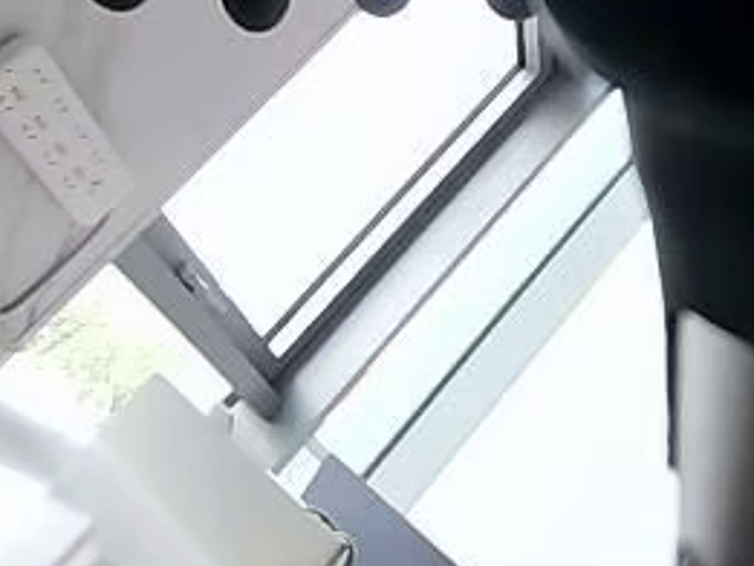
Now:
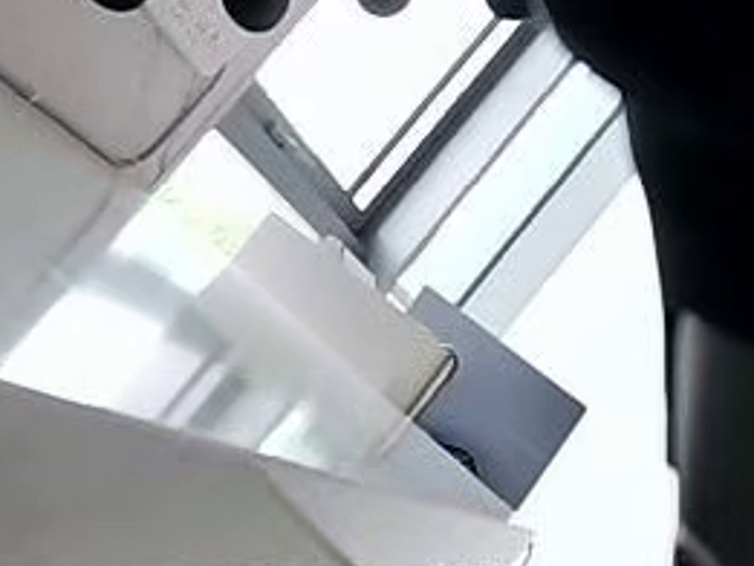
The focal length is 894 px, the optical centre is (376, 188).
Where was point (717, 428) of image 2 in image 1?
on the gripper
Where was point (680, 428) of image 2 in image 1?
on the gripper
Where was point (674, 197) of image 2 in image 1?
on the gripper
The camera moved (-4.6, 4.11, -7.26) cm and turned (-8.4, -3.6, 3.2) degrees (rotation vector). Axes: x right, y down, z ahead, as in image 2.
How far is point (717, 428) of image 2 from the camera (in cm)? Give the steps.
Same point in image 1: it moves with the camera, so can't triangulate
Depth ≈ 6.5 cm
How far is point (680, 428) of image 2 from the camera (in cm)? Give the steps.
Same point in image 1: it moves with the camera, so can't triangulate
Depth ≈ 7.0 cm
